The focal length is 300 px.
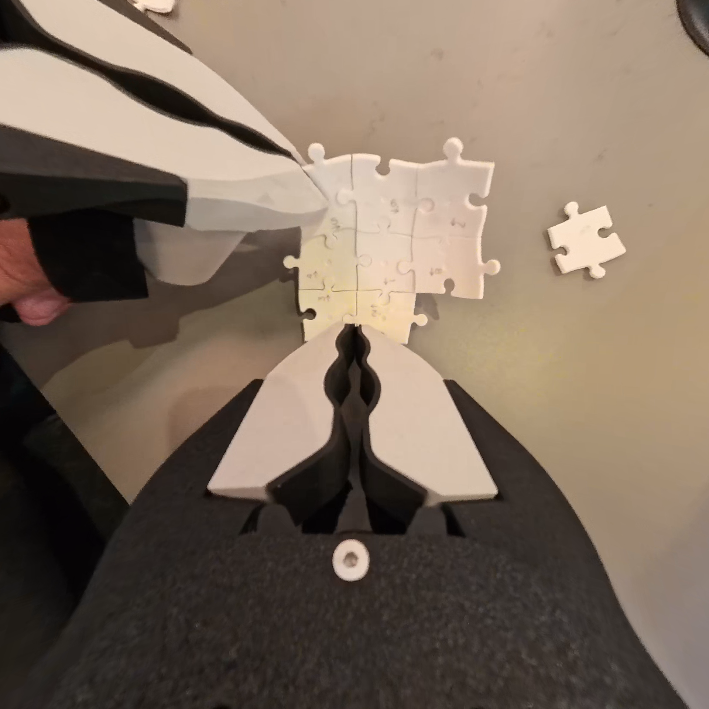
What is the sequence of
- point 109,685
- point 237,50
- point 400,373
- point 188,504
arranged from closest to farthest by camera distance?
point 109,685 → point 188,504 → point 400,373 → point 237,50

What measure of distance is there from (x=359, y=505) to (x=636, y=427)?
5.16 inches

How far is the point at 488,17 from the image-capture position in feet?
0.529

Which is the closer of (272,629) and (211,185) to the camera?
(272,629)

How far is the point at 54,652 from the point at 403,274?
13.7 centimetres

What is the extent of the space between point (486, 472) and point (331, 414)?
0.040 meters

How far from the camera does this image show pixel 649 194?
0.146 metres

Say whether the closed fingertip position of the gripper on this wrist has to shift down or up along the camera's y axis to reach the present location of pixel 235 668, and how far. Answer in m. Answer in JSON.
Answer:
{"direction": "down", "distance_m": 0.051}

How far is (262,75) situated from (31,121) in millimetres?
152

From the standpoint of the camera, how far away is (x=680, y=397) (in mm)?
135

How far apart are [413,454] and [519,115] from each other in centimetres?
18.4

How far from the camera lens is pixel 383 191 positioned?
115 millimetres

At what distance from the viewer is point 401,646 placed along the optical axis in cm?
4.1

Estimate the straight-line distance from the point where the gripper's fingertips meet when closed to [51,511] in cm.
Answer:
17.9

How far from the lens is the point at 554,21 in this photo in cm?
15.9

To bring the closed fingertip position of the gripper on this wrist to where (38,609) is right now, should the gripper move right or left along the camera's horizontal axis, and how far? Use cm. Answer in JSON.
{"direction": "left", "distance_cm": 13.3}

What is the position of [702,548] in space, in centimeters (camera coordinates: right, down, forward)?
(14.9, 8.3, 12.7)

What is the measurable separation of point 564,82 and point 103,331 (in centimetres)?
27.3

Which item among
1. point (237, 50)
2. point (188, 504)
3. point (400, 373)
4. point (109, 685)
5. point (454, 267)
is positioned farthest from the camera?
point (237, 50)

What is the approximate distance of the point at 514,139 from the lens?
153 mm

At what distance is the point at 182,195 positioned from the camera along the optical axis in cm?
7.6

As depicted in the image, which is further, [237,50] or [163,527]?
[237,50]

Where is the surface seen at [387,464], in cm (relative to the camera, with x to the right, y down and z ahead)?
(0.8, 2.5, 6.9)

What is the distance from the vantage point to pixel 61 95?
0.217 ft

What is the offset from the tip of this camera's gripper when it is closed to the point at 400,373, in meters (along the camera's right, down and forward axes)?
(0.016, 0.017, -0.045)

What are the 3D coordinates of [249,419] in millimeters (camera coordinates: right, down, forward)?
(-28, 18, 80)

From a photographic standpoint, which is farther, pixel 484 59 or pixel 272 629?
pixel 484 59
